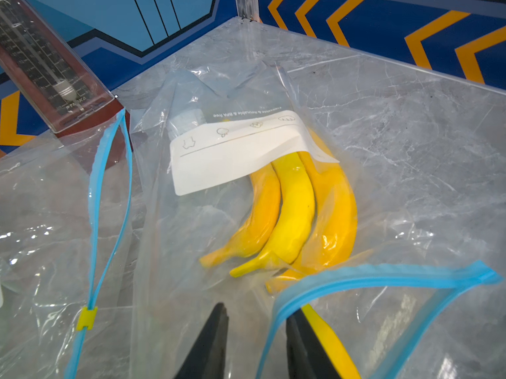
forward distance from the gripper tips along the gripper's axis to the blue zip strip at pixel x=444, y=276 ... 7.9 cm.
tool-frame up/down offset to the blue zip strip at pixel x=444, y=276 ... 6.6 cm down.
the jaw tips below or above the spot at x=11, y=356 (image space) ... Above.
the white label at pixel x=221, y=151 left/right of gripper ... Left.
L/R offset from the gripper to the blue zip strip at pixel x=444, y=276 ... 16.4 cm to the right.
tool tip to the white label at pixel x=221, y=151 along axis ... 12.7 cm.
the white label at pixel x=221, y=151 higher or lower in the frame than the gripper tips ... Higher.
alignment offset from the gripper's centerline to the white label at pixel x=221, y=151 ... 3.2 cm to the left and 2.6 cm up.
